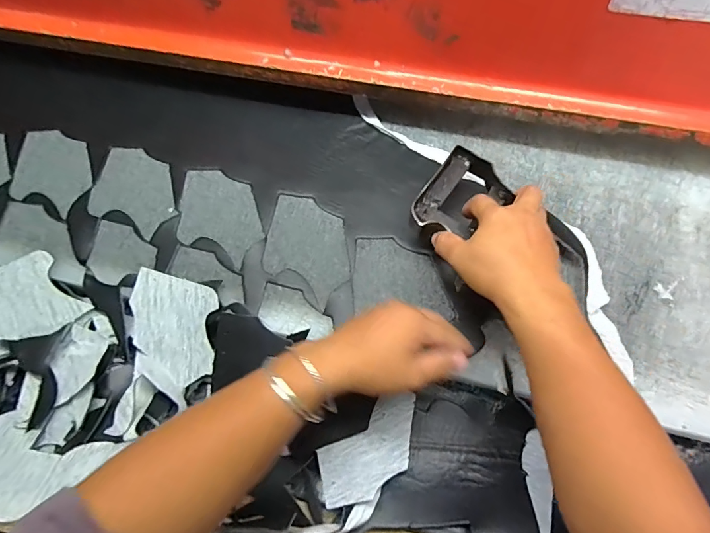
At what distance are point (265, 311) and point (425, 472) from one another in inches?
9.17

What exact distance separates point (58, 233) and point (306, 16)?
37.5 centimetres

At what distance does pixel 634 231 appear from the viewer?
461 millimetres

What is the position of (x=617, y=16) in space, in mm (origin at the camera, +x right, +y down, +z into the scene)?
(233, -222, 363)

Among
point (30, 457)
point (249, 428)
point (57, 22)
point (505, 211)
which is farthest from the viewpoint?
point (57, 22)

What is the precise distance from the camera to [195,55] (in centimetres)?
52.5

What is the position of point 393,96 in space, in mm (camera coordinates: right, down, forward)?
(46, -199, 497)

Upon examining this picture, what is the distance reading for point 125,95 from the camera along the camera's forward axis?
0.575 metres

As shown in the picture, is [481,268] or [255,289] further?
[255,289]

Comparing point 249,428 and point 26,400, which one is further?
point 26,400

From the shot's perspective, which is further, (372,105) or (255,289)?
(372,105)

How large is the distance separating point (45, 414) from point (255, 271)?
0.247 m

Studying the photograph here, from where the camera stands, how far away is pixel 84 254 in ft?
1.684

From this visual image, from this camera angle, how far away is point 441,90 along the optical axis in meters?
0.475

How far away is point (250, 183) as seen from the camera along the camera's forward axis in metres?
0.534

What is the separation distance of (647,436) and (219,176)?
506 mm

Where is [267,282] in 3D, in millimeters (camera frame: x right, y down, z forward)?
(-96, 18, 483)

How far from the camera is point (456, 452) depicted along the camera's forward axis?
0.428 metres

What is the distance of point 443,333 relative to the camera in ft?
1.200

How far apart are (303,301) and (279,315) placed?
3.0cm

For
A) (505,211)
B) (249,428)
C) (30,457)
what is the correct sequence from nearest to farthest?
1. (249,428)
2. (505,211)
3. (30,457)

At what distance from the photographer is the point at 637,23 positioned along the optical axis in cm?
36.3

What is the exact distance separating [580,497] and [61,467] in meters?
0.450
